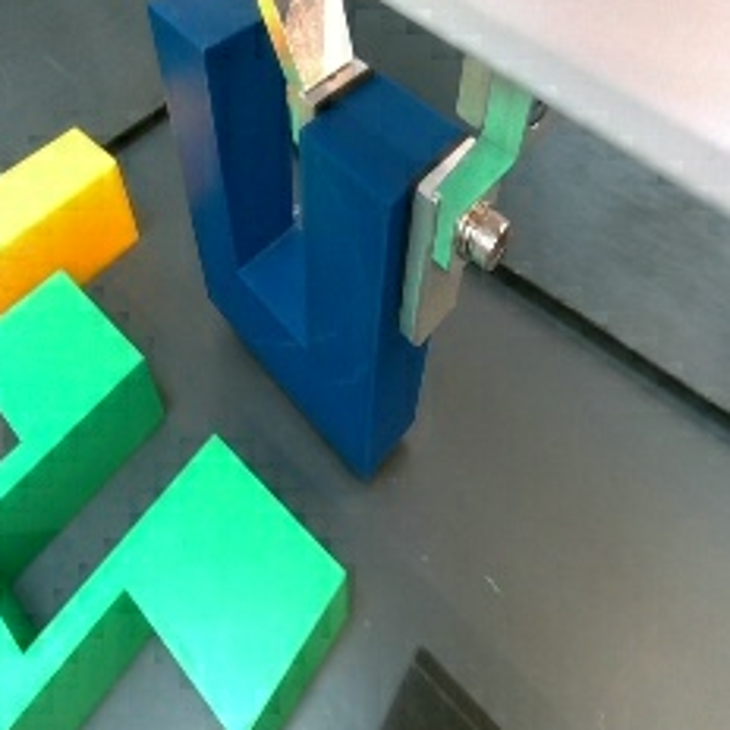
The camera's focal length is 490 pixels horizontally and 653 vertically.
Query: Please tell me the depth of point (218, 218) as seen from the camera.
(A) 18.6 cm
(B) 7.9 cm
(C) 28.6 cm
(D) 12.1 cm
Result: A
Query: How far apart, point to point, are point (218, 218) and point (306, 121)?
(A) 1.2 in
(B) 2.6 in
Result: B
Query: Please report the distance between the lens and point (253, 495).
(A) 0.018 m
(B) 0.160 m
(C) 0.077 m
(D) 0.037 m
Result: B
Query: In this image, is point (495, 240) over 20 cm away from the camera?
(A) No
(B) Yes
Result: A
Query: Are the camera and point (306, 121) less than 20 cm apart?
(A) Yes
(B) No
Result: A
